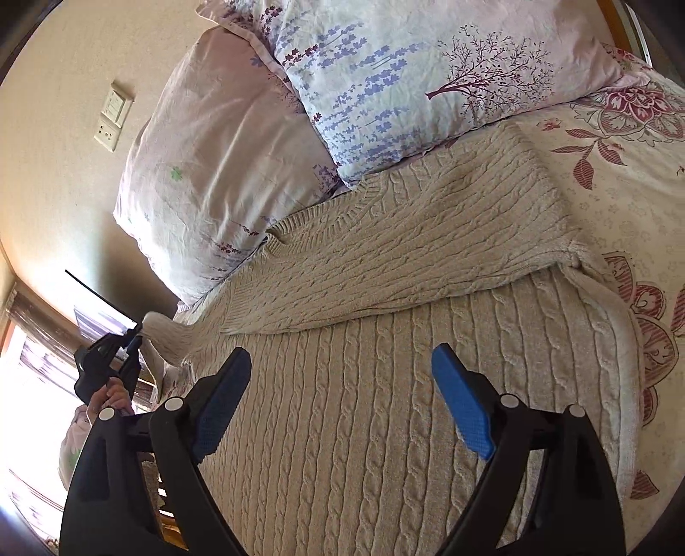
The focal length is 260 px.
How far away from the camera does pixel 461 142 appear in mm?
237

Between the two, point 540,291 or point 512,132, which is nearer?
point 540,291

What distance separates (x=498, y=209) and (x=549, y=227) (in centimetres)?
4.5

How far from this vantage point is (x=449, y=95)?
0.191m

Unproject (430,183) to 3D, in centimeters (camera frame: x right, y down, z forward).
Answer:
(7.9, -8.4, 21.4)

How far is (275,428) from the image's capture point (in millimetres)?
188

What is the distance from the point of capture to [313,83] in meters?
0.241

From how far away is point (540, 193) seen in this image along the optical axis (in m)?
0.128

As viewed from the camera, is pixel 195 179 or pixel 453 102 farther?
pixel 195 179

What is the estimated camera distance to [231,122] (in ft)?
0.933

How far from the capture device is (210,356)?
0.336 metres

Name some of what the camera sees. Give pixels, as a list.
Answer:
- beige cable-knit sweater (385,385)

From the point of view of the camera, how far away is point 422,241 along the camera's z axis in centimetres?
19.2

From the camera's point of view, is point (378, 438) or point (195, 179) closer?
point (378, 438)

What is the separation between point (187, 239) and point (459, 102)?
0.431 metres

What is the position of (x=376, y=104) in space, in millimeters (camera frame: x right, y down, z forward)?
(35, -178, 226)

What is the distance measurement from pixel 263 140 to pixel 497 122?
0.288 m

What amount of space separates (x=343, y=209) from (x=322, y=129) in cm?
10.4
